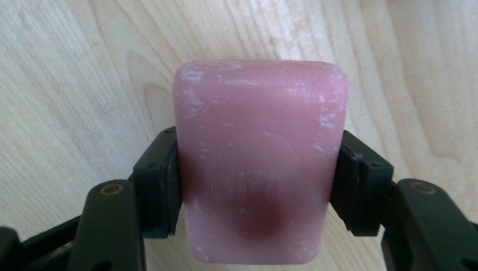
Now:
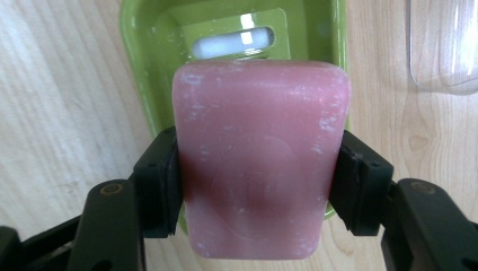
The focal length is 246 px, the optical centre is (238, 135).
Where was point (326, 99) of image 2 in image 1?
moved
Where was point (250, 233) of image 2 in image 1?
moved
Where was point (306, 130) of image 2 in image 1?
moved
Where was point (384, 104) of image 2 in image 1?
out of view
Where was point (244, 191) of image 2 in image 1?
moved
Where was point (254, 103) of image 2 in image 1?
moved
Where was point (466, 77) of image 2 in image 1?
out of view
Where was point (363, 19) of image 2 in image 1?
out of view
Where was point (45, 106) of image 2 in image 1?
out of view
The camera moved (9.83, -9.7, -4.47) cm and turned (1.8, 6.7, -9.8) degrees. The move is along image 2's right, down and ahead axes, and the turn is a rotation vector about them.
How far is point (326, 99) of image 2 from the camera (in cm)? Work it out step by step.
Same point in image 1: it moved, so can't triangulate
Depth ≈ 6.4 cm
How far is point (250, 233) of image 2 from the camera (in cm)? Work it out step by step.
Same point in image 1: it moved, so can't triangulate
Depth ≈ 8.1 cm
